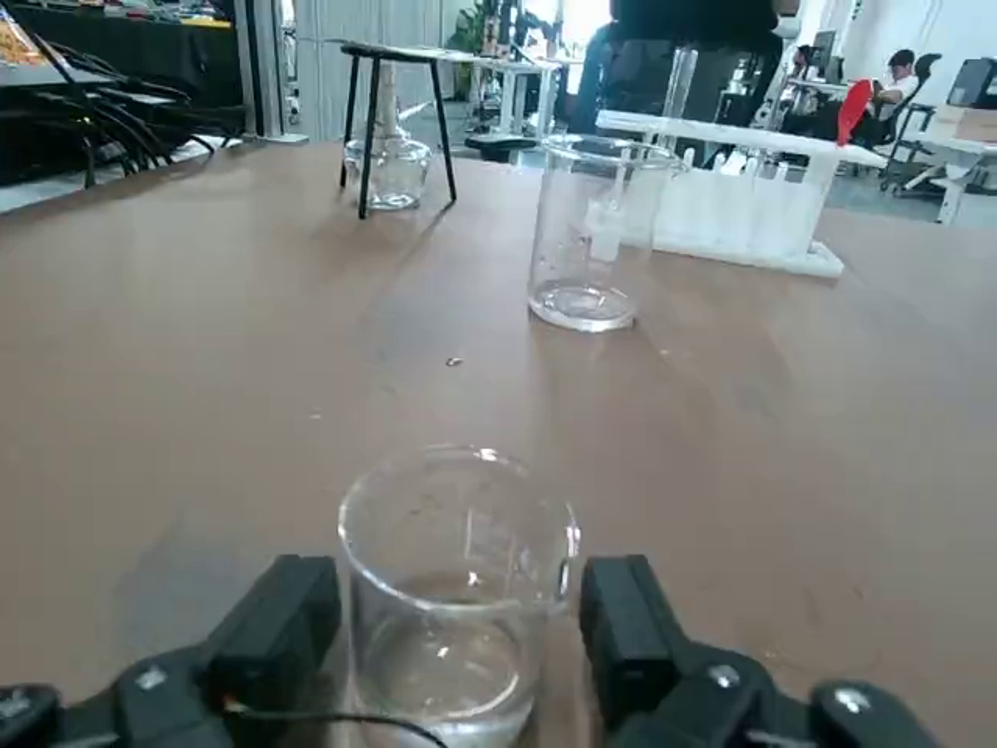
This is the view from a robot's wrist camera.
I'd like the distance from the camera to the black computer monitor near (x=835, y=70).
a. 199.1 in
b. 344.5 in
a. 199.1 in

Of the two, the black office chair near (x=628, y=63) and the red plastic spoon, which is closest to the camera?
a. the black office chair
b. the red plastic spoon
b. the red plastic spoon

